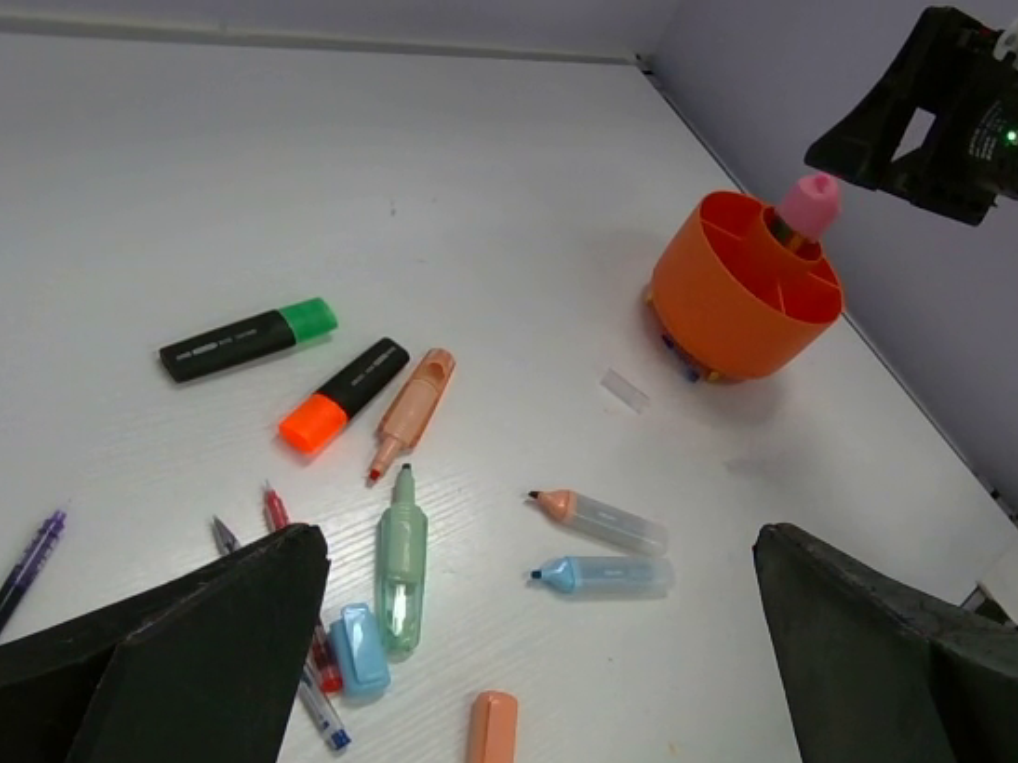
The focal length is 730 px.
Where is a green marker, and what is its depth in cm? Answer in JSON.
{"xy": [402, 525], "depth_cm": 41.1}
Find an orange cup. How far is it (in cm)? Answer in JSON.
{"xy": [741, 302], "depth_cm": 54.9}
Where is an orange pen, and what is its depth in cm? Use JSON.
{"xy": [402, 427], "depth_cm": 44.5}
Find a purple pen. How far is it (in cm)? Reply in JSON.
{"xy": [43, 544], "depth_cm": 33.2}
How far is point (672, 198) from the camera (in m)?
0.76
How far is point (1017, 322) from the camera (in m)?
0.73
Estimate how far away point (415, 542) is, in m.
0.41
